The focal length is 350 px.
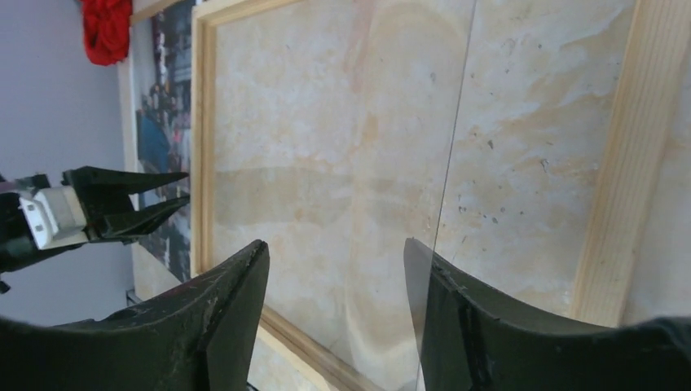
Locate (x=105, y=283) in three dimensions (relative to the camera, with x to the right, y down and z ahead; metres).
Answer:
(-0.529, 0.189, 0.768)

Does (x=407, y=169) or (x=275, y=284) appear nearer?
(x=407, y=169)

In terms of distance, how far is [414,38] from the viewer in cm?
22.6

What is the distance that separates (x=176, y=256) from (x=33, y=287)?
389mm

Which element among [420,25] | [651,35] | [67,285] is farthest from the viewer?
[67,285]

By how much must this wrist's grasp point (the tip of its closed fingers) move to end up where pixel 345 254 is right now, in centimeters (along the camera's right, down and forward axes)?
(0.3, 2.5, 13.5)

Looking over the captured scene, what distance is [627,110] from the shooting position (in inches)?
5.59

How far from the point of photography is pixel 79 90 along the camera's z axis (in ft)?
2.347

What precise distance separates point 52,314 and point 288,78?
0.747m

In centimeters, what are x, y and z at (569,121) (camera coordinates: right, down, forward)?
(10.8, -3.7, 16.9)

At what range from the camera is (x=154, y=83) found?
55.3cm

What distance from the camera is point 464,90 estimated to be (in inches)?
8.07

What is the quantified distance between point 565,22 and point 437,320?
158 millimetres

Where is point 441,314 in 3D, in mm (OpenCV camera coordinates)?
(27, 33, 99)

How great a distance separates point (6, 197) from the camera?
0.354m

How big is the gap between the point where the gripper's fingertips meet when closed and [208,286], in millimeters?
66

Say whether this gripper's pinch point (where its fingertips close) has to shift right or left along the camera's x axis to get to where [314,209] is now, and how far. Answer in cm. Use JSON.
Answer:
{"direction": "left", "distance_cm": 2.3}

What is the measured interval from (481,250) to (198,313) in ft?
0.556

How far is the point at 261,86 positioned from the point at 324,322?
0.233m

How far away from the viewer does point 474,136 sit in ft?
0.666

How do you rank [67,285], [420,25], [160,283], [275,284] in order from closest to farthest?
[420,25]
[275,284]
[160,283]
[67,285]

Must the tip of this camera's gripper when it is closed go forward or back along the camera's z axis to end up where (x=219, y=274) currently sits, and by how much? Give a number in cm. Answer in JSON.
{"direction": "back", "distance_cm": 4.8}

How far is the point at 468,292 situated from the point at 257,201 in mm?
309

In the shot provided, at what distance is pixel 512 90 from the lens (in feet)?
0.612

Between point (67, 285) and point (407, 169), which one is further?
point (67, 285)

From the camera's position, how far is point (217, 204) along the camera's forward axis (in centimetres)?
43.6
